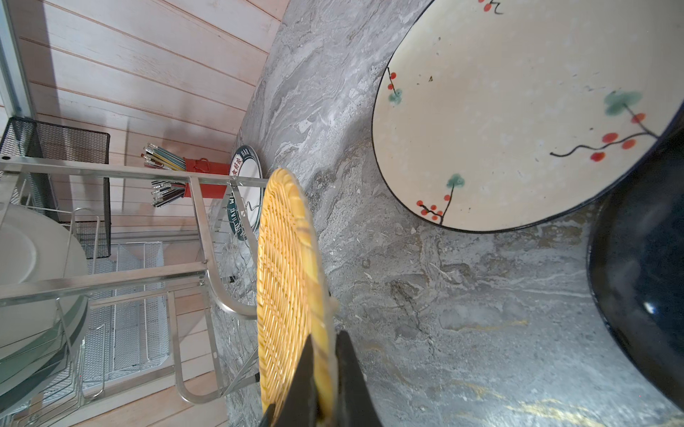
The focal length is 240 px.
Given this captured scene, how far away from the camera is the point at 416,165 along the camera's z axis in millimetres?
236

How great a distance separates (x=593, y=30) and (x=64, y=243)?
49.8 cm

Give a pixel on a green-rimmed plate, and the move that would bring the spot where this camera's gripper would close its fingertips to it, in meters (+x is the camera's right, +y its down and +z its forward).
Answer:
(252,197), offset (-0.163, -0.075, 0.440)

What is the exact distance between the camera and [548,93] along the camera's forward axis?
0.163 metres

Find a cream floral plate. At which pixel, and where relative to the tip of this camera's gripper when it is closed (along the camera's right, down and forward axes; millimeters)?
[499,130], offset (137, -109, 92)

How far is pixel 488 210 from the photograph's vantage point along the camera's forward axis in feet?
0.607

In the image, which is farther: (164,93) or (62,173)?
(164,93)

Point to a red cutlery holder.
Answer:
(213, 191)

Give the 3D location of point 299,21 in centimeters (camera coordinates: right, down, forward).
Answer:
(-4.4, -30.5, 41.3)

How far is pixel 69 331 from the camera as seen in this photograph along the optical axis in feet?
0.864

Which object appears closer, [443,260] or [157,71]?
[443,260]

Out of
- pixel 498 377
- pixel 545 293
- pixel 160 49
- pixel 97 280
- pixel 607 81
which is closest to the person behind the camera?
pixel 607 81

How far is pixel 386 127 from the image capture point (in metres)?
0.257

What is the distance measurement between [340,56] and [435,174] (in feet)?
0.723

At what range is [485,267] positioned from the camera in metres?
0.199

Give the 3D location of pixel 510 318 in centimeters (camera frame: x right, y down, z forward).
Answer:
(14.4, 7.9, 18.5)

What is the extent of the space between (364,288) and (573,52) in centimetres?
25.9

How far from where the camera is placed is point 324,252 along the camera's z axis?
355 mm

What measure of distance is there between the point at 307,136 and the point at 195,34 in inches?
11.95

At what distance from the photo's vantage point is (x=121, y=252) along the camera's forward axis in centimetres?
69.5
